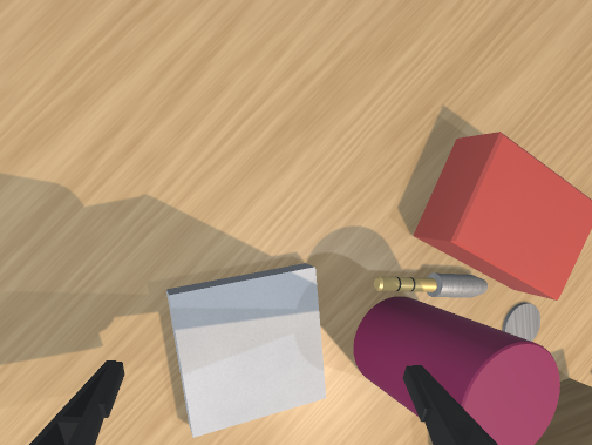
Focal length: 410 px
Seen from the hand camera, aiming at the block at (508, 215) calls for a shift up.
Counting only the direction the gripper points, the block at (508, 215) is ahead of the jaw tips by 0.05 meters.
Taken left-right from the claw, the coin is located 0.14 meters right.
Straight-line range from the fingertips to the cylinder: 0.06 meters.
To point right at the plug, I need to shift 0.08 meters right and 0.00 meters up.
